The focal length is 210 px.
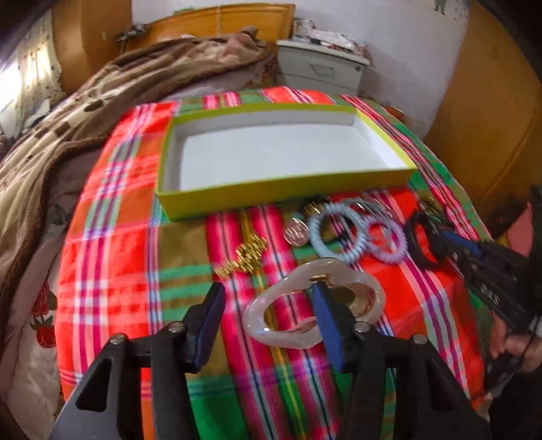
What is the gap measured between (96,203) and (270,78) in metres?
0.925

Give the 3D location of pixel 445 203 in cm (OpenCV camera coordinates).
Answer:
(25.9, -4.3, 21.9)

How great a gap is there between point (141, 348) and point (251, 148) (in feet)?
0.734

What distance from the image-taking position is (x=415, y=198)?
0.214 metres

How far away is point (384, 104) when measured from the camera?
0.936m

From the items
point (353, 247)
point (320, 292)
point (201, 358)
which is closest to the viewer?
point (201, 358)

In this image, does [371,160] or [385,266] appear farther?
[371,160]

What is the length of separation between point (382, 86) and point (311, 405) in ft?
4.732

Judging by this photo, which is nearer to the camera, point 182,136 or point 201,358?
point 201,358

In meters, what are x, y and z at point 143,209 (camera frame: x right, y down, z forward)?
(-0.121, -0.023, 0.176)

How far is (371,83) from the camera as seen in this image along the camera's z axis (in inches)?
34.47

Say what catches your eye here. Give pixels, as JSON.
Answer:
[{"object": "clear bangle", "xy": [291, 333]}]

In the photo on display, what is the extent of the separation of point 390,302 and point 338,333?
99 millimetres

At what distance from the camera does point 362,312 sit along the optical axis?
0.129m

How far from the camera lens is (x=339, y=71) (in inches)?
25.81

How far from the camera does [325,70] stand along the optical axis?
2.199 ft

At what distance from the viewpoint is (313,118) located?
272 mm

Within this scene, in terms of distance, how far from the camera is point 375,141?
0.836ft
